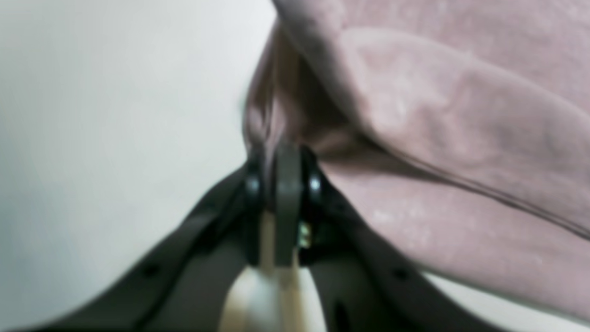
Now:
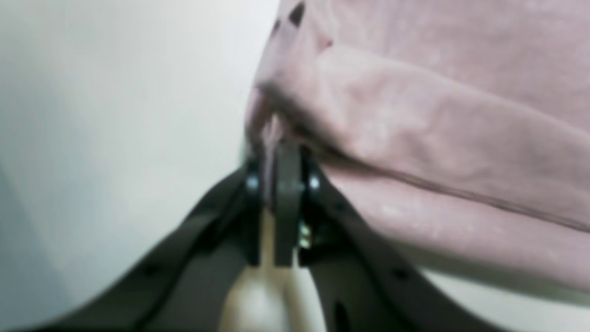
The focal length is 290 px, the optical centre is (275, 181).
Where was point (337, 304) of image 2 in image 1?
on the gripper
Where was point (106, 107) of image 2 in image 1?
[39, 102]
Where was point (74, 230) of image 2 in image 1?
out of view
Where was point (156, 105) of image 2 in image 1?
[104, 107]
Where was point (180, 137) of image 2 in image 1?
[133, 149]
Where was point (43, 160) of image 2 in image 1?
out of view
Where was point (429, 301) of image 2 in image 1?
on the gripper
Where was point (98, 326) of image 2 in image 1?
on the gripper
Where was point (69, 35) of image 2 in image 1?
out of view
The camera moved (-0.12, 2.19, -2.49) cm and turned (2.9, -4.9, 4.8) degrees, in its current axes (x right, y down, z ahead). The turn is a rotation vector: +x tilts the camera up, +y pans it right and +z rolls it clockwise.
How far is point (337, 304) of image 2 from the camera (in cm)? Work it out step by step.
In image 1: it moves with the camera, so can't triangulate
Depth by eye ≈ 8.2 cm
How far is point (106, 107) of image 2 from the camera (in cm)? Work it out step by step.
In image 1: (39, 102)
Lens distortion: small
With the camera's turn undone = (39, 102) rotated by (-2.9, 4.9, -4.8) degrees = (75, 139)
Parallax in y = 139 - 107 = 32 px
Pixels from centre = 139 - 181 = -42 px
Depth = (focal length · move down - pixels from centre · move ahead) / parallax = (290 · 2.19 - (-42) · (-2.49)) / 32 = (635.1 - 104.58) / 32 = 530.52 / 32 = 16.6 cm
